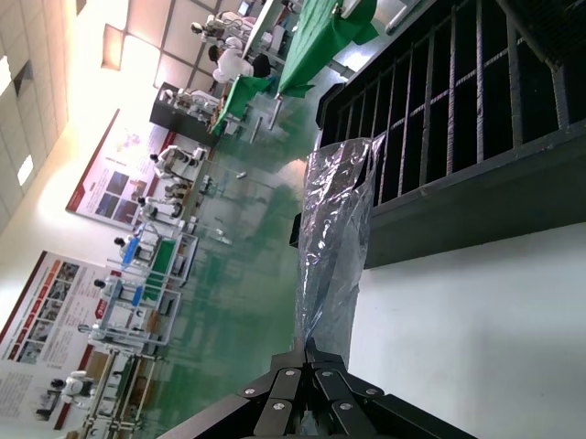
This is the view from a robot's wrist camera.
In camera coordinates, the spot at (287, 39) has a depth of 19.4 ft.
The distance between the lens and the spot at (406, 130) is 1.6 ft.
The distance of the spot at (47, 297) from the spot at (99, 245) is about 4.2 ft.
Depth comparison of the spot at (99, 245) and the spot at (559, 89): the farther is the spot at (99, 245).
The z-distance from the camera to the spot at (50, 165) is 23.4 ft.
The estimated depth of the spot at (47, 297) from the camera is 21.3 ft.
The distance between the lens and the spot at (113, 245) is 23.7 ft.
